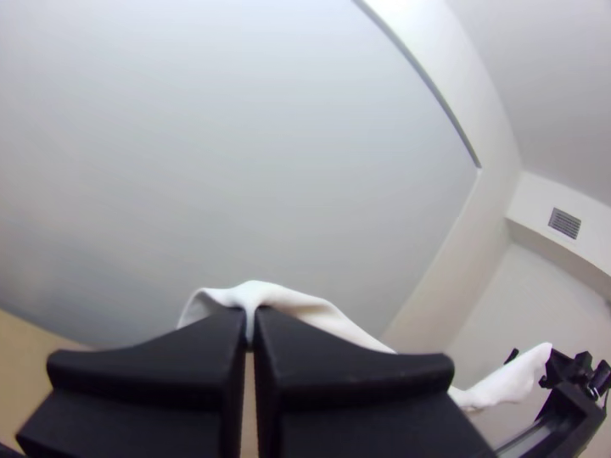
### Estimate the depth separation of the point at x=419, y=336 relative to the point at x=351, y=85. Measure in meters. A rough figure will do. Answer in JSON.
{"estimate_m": 0.7}

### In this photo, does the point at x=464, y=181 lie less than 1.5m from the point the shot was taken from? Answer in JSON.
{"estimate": true}

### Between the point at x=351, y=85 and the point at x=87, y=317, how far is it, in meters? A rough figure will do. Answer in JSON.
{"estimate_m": 1.0}

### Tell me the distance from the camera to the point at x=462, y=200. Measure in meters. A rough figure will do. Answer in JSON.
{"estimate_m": 1.2}

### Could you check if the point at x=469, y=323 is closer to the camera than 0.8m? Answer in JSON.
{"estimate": false}

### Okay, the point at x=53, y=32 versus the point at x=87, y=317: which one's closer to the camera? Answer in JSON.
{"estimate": "point at x=53, y=32"}

